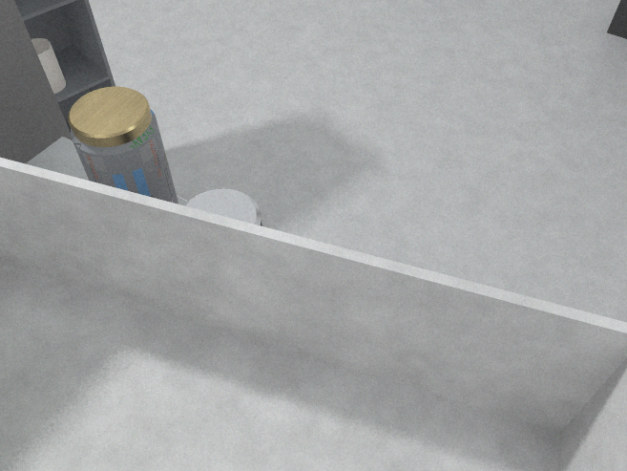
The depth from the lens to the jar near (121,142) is 54 cm.
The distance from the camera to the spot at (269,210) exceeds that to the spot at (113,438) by 130 cm.
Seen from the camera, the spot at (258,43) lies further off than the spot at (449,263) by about 68 cm.
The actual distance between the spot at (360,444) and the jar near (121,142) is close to 34 cm.
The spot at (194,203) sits 53 cm from the camera.
